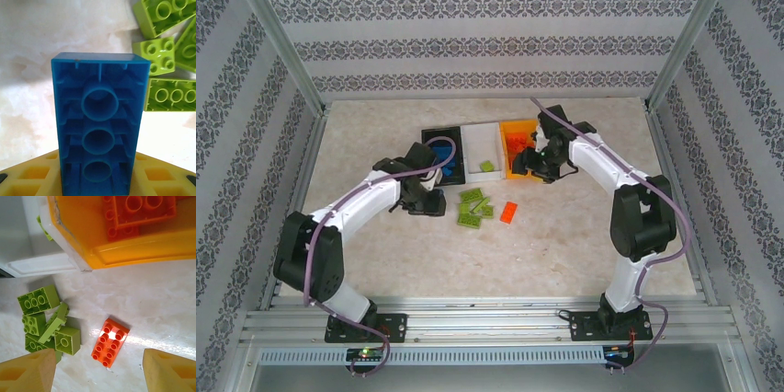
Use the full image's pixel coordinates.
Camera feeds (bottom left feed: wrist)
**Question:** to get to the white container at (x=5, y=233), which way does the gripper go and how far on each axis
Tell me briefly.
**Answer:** 12 centimeters to the left, 6 centimeters up and 14 centimeters forward from the fingertips.

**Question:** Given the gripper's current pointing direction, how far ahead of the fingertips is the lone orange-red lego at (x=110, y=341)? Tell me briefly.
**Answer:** Estimated 9 centimeters.

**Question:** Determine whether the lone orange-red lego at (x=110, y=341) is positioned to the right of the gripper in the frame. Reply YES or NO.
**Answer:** YES.

